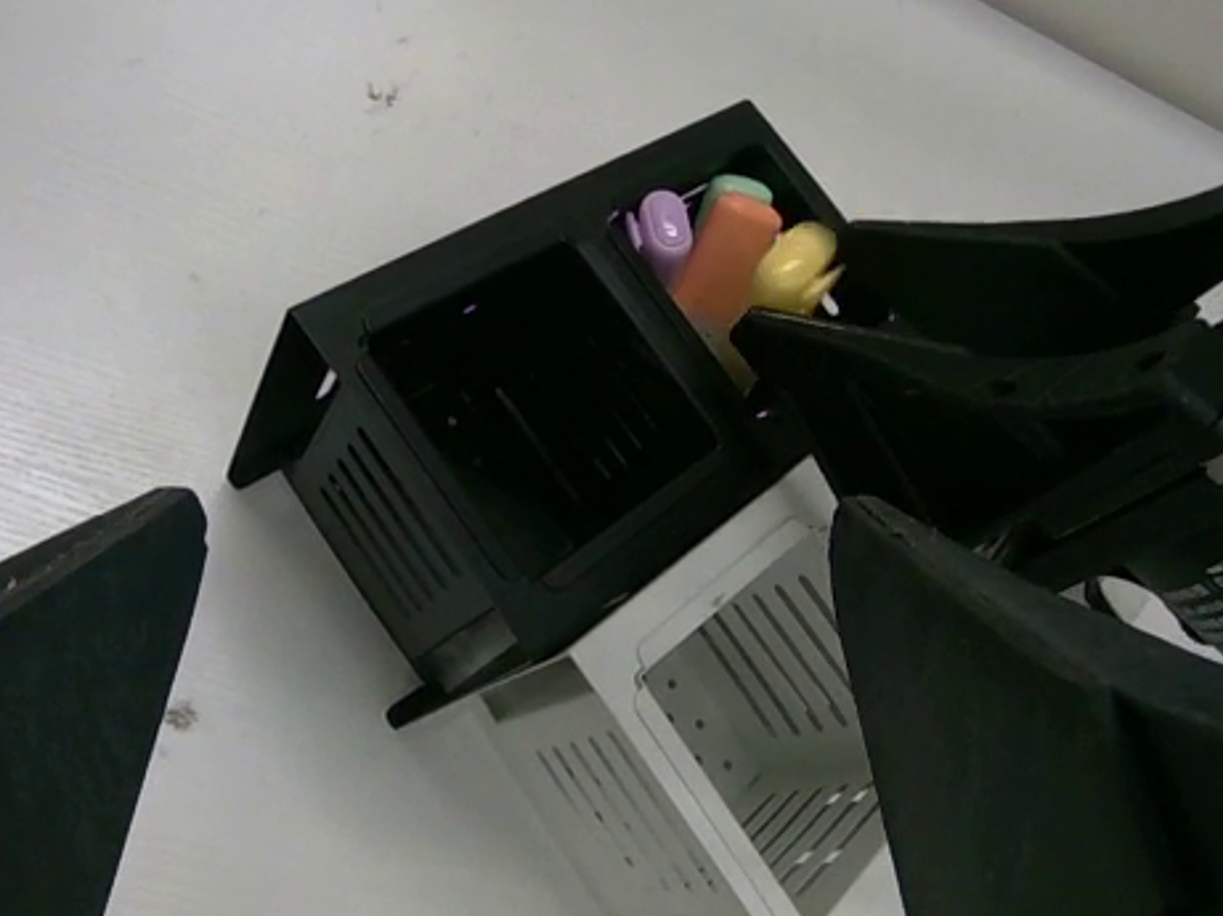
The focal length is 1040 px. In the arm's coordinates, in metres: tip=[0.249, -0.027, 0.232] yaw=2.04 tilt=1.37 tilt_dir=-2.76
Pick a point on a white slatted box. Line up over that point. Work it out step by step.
White slatted box: pixel (669, 755)
Where the gripper would land: (262, 732)
Error right in the picture ≈ 0.077 m
Error up in the picture ≈ -0.019 m
Picture right, in the arm's axes = (cos(yaw), sin(yaw)) = (cos(2.04), sin(2.04)) = (-0.452, 0.892)
Picture up, in the arm's axes = (-sin(yaw), cos(yaw)) = (-0.892, -0.452)
Move = error right * picture right + error up * picture up = 0.077 * (-0.452, 0.892) + (-0.019) * (-0.892, -0.452) = (-0.018, 0.077) m
Goal = tip + move = (0.249, -0.027) + (-0.018, 0.077) = (0.231, 0.050) m
Length of the move = sqrt((-0.018)^2 + 0.077^2) = 0.079 m
Lined up already (within 0.02 m)? 0.079 >= 0.02, so no
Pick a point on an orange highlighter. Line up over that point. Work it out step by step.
Orange highlighter: pixel (738, 229)
Where the gripper would land: (262, 732)
Error right in the picture ≈ 0.110 m
Error up in the picture ≈ 0.142 m
Picture right, in the arm's axes = (cos(yaw), sin(yaw)) = (cos(2.04), sin(2.04)) = (-0.452, 0.892)
Picture up, in the arm's axes = (-sin(yaw), cos(yaw)) = (-0.892, -0.452)
Move = error right * picture right + error up * picture up = 0.110 * (-0.452, 0.892) + 0.142 * (-0.892, -0.452) = (-0.176, 0.034) m
Goal = tip + move = (0.249, -0.027) + (-0.176, 0.034) = (0.073, 0.007) m
Length of the move = sqrt((-0.176)^2 + 0.034^2) = 0.179 m
Lined up already (within 0.02 m)? 0.179 >= 0.02, so no
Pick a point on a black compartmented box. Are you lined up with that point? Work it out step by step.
Black compartmented box: pixel (497, 418)
Where the gripper would land: (262, 732)
Error right in the picture ≈ 0.065 m
Error up in the picture ≈ 0.109 m
Picture right, in the arm's axes = (cos(yaw), sin(yaw)) = (cos(2.04), sin(2.04)) = (-0.452, 0.892)
Picture up, in the arm's axes = (-sin(yaw), cos(yaw)) = (-0.892, -0.452)
Move = error right * picture right + error up * picture up = 0.065 * (-0.452, 0.892) + 0.109 * (-0.892, -0.452) = (-0.127, 0.009) m
Goal = tip + move = (0.249, -0.027) + (-0.127, 0.009) = (0.122, -0.018) m
Length of the move = sqrt((-0.127)^2 + 0.009^2) = 0.127 m
Lined up (within 0.02 m)? 0.127 >= 0.02, so no
